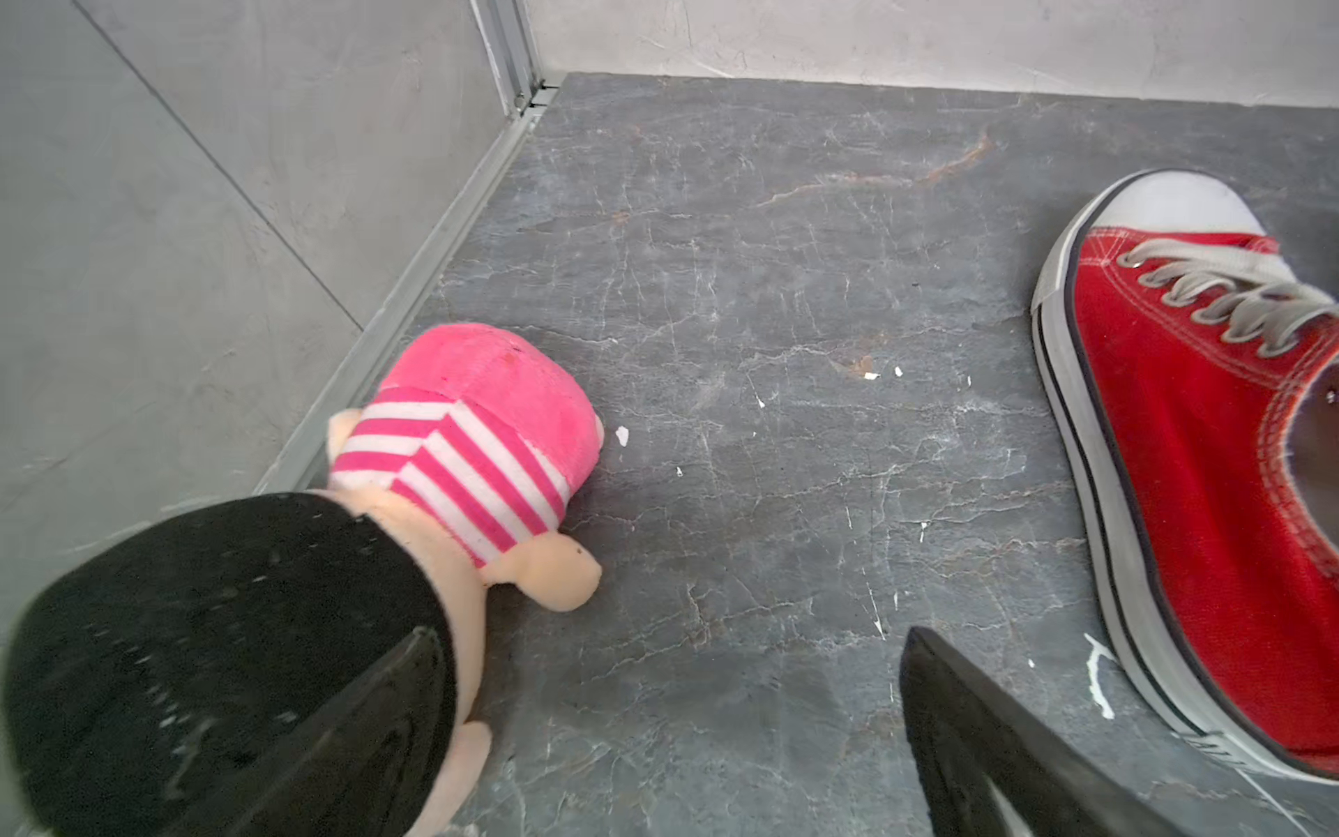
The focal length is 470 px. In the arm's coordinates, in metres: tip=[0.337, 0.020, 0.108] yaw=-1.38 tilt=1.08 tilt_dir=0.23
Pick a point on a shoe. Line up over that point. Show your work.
Shoe: pixel (1183, 338)
Where the gripper would land: (688, 704)
Gap right in the image ≈ 0.196 m
Gap up in the image ≈ 0.108 m
Image right, in the arm's axes = (cos(yaw), sin(yaw)) = (cos(-1.38), sin(-1.38)) = (0.190, -0.982)
Image up, in the arm's axes = (-sin(yaw), cos(yaw)) = (0.982, 0.190)
Move = gap right × image right + gap up × image up = 0.196 × (0.190, -0.982) + 0.108 × (0.982, 0.190) = (0.143, -0.172) m
Goal = tip + move = (0.337, 0.020) + (0.143, -0.172) = (0.480, -0.152) m
Length of the move = √(0.143² + (-0.172)²) = 0.224 m
Lined up already (within 0.02 m)? 0.224 ≥ 0.02, so no
